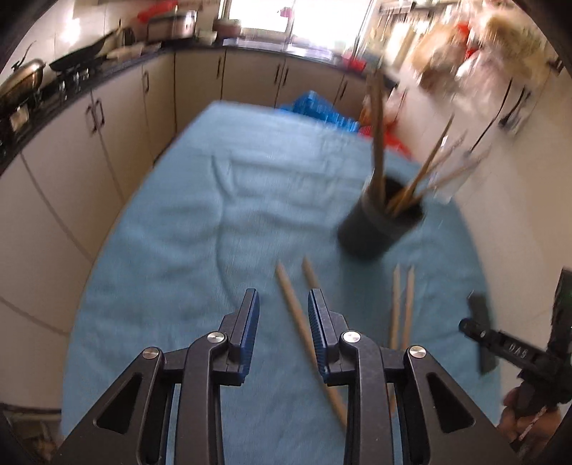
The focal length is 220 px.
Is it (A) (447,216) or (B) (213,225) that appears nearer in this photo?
(B) (213,225)

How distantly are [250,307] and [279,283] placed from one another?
0.469 ft

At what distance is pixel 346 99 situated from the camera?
1162mm

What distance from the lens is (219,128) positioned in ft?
1.296

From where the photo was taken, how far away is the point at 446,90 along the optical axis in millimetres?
589

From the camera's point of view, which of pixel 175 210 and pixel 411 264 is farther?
pixel 411 264

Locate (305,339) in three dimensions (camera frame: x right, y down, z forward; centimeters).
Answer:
(2.2, 10.4, 21.1)

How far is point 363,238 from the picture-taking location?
0.254 m

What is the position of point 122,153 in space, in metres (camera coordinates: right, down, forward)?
(-0.838, -0.436, 0.843)

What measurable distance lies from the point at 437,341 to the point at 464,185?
24.33 inches

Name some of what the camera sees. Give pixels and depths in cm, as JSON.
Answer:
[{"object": "dark cup", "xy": [379, 225], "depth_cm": 22.5}, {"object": "blue cloth", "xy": [172, 221], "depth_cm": 25.3}]

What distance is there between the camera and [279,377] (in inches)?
7.25

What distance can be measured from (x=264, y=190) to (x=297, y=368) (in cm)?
24.1

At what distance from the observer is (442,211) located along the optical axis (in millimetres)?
429

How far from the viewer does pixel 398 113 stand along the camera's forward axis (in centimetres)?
100.8

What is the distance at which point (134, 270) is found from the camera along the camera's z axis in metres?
0.205

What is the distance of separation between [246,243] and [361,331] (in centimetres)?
17.4

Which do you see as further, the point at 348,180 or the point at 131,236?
the point at 348,180
